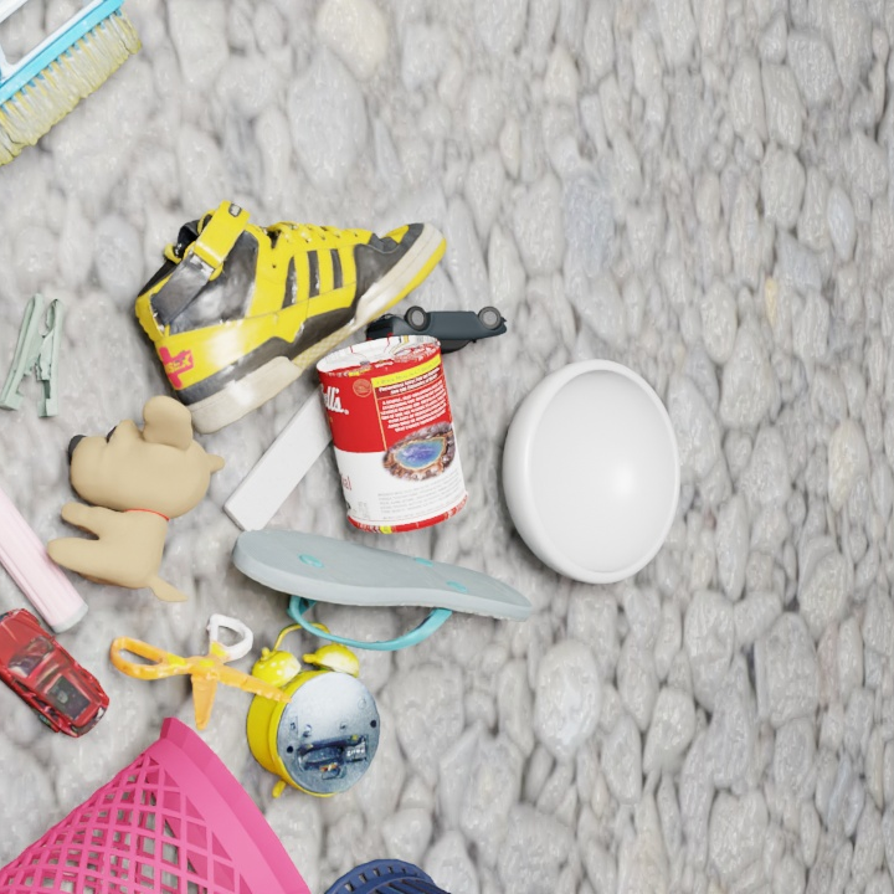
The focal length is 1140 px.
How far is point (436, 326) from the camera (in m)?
0.84
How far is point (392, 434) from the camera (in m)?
0.75
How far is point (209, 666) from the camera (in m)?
0.72
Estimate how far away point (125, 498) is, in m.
0.65
